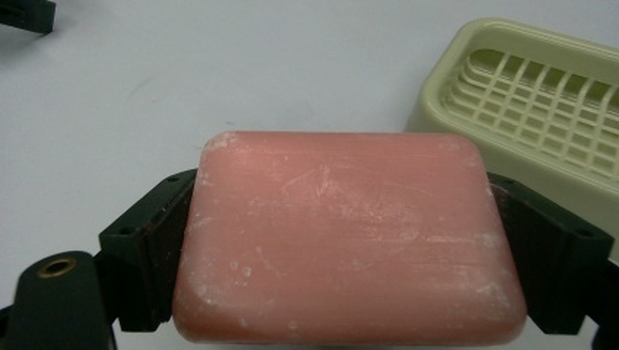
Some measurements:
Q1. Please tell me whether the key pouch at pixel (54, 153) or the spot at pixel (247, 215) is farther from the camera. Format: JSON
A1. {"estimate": null}

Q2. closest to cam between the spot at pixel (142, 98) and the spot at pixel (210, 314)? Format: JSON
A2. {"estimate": "spot at pixel (210, 314)"}

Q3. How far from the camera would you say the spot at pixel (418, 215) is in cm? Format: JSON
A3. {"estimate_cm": 7.1}

